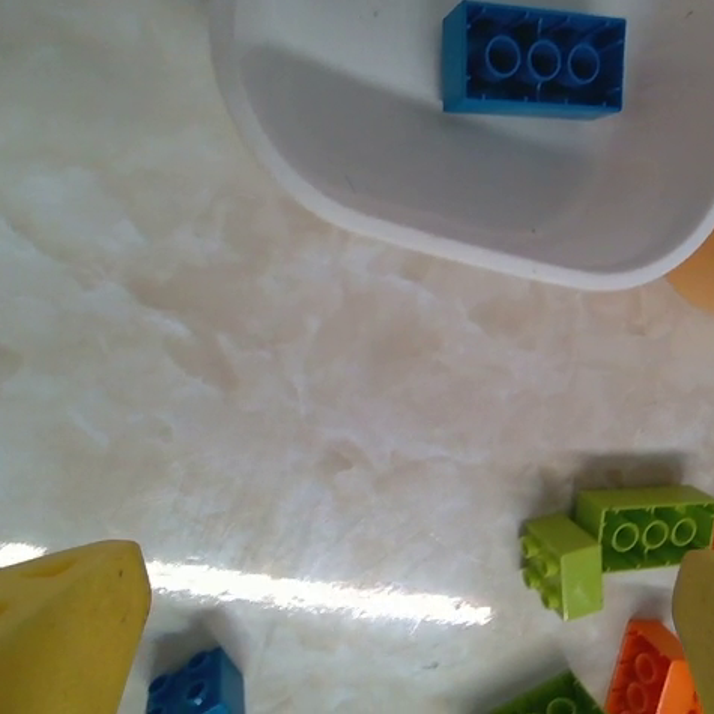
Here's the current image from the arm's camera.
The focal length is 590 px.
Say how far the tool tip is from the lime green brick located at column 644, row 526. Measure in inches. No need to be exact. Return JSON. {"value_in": 8}
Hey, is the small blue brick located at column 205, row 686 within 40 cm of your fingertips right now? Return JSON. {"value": true}
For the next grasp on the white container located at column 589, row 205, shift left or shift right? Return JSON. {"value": "right"}
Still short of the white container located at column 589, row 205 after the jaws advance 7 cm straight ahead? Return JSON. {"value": true}
